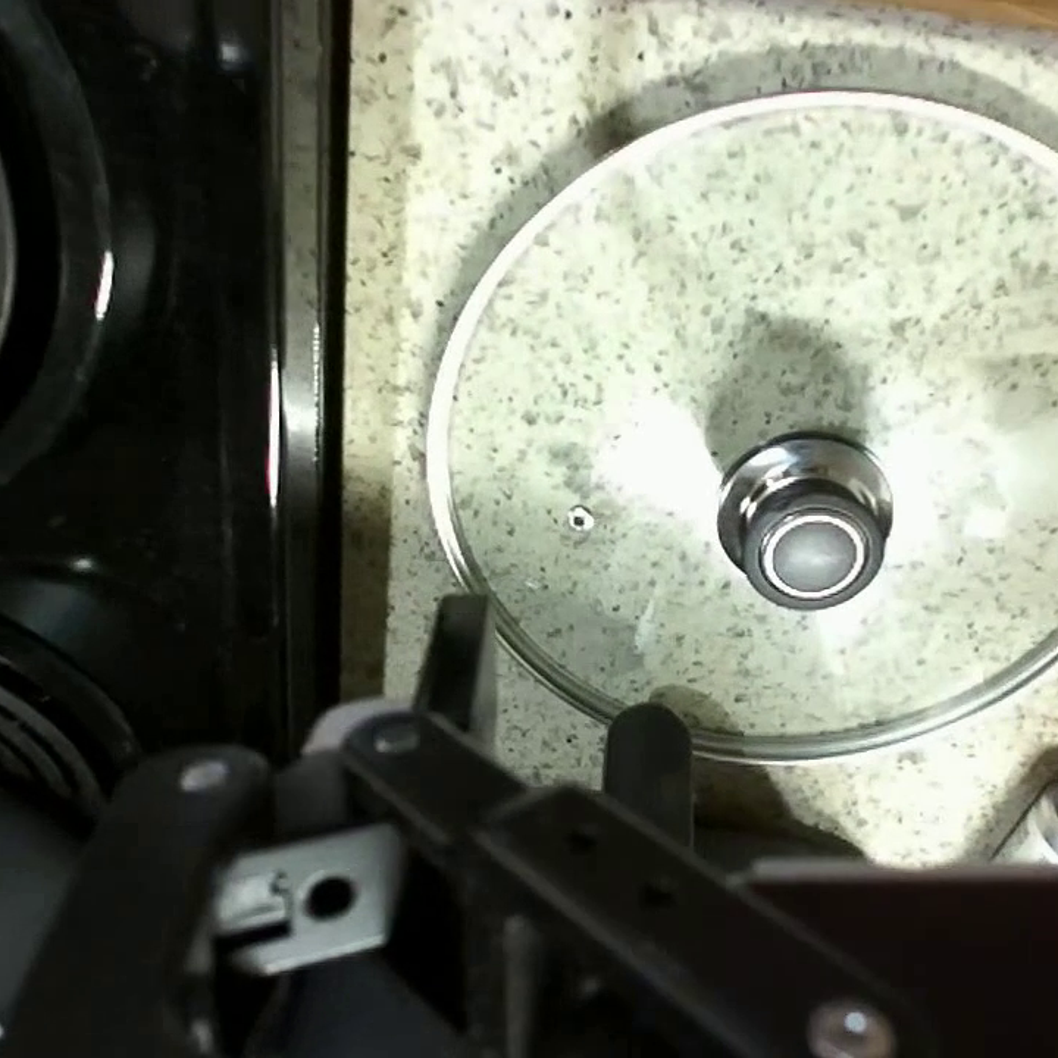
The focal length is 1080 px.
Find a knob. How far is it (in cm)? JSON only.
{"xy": [803, 516], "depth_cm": 33.8}
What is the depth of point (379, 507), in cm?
41.0
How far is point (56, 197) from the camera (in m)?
0.298
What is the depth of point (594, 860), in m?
0.089
